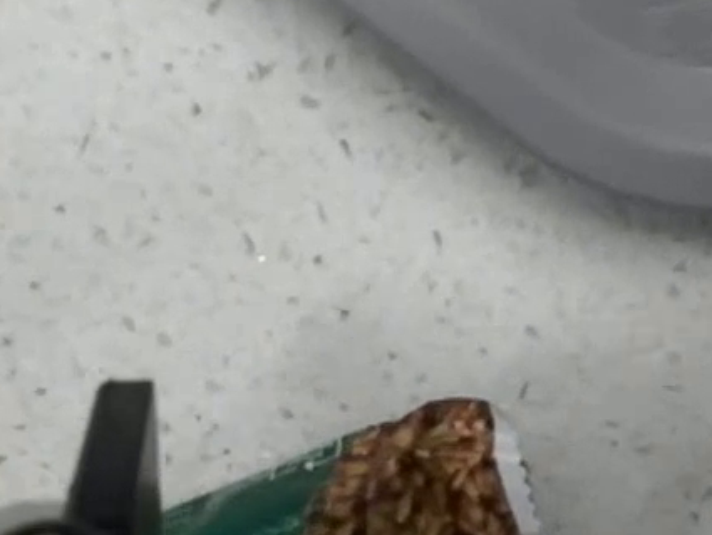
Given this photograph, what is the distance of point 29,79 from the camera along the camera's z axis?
21.0 centimetres

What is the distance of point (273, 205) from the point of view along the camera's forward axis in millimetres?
215

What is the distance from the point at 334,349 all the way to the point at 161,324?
3.2cm

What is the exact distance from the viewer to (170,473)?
23.0 cm

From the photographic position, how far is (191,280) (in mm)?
219

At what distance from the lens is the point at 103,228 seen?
0.711ft

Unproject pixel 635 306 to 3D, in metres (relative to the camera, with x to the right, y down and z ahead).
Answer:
(0.048, 0.007, 0.218)

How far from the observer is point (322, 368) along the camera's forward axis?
8.78 inches

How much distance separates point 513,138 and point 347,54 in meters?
0.033

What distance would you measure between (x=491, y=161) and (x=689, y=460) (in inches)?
2.59

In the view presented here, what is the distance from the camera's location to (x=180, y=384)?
224 millimetres

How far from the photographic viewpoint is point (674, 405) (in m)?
0.223

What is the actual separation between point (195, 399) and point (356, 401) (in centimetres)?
3.0

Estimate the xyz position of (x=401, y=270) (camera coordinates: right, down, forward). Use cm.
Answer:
(0.8, 0.1, 21.7)

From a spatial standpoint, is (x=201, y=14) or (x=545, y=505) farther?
(x=545, y=505)

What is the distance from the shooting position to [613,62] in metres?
0.201

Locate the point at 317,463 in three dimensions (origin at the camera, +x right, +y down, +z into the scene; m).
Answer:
(-0.007, 0.035, 0.216)

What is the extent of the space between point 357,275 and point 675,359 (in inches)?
2.28

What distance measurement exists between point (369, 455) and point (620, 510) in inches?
1.99
